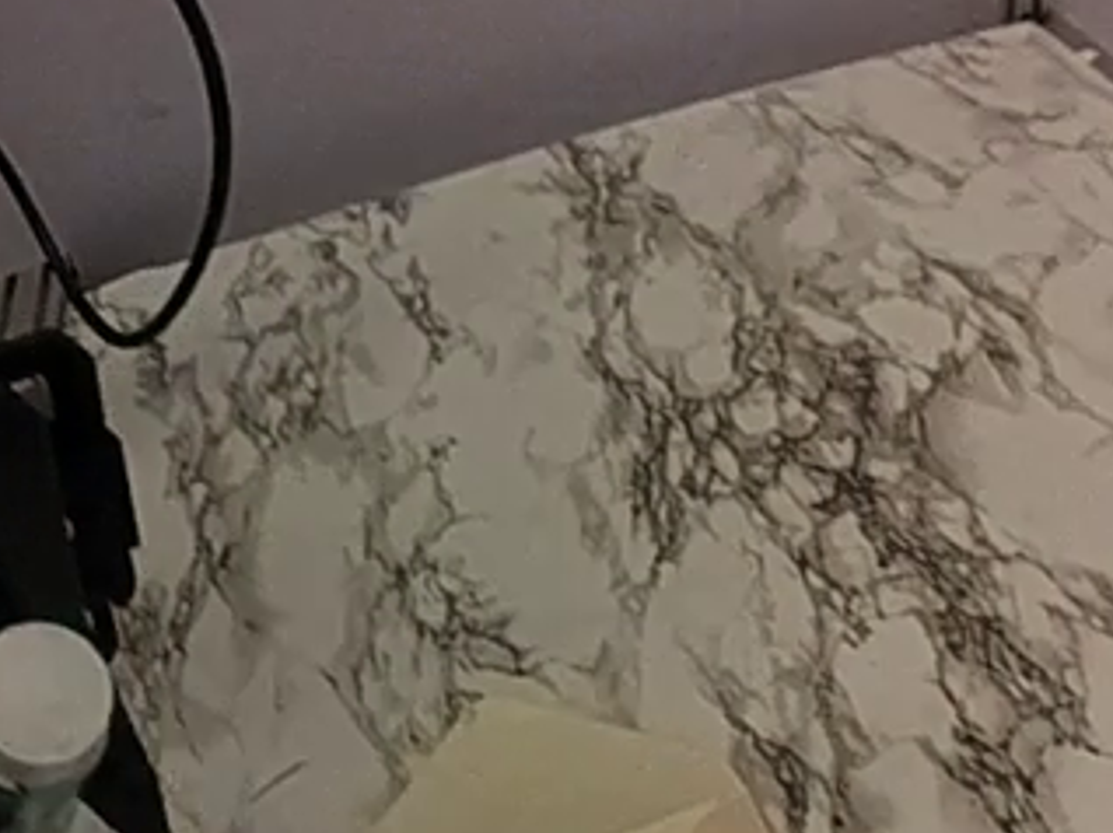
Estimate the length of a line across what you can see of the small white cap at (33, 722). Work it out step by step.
Actual size ≈ 2.1 cm
Endpoints: (20, 789), (53, 624)
Apparent size = √((53 − 20)² + (789 − 624)²) = 168 px
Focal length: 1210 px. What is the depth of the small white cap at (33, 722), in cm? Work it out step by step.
Distance from the camera = focal length × actual size / apparent size = 1210 × 2.1 / 168 = 15.1 cm
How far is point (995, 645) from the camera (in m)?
0.424
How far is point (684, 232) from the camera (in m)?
0.658
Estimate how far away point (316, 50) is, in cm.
75.2
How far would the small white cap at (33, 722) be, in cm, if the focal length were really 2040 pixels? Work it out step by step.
Distance from the camera = focal length × actual size / apparent size = 2040 × 2.1 / 168 = 25.5 cm
